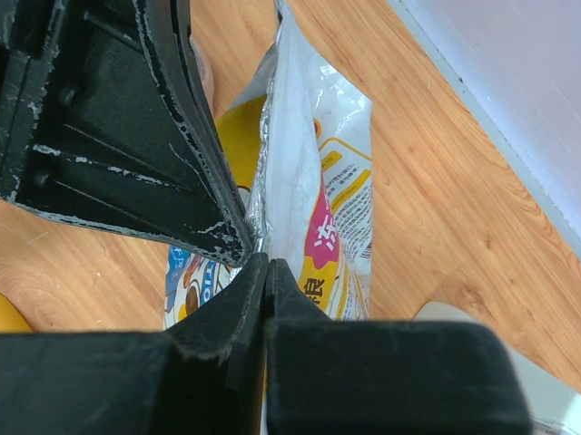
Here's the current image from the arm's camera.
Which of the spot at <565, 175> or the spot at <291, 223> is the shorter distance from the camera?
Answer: The spot at <291, 223>.
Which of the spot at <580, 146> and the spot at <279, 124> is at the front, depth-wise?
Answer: The spot at <279, 124>.
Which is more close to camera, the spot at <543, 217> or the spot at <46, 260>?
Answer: The spot at <46, 260>.
